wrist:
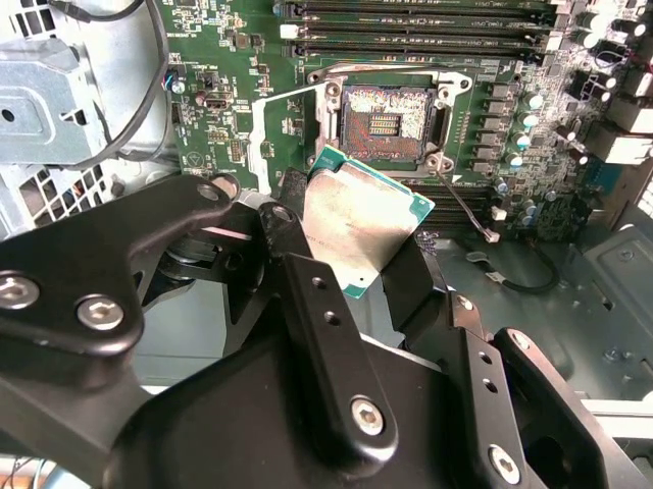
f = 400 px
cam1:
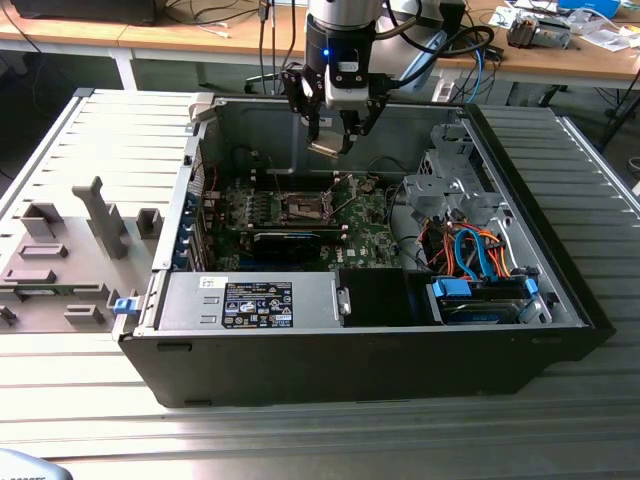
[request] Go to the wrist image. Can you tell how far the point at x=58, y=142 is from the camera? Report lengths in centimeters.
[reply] about 19.4 cm
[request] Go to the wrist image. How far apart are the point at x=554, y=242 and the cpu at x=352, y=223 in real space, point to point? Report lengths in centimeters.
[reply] about 24.7 cm
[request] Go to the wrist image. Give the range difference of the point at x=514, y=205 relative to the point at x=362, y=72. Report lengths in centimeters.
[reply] about 5.4 cm
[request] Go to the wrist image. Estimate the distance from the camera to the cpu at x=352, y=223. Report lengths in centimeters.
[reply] about 14.4 cm
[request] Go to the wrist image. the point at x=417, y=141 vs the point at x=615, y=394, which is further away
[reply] the point at x=417, y=141
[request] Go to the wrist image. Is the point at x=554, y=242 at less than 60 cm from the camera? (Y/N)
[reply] Y
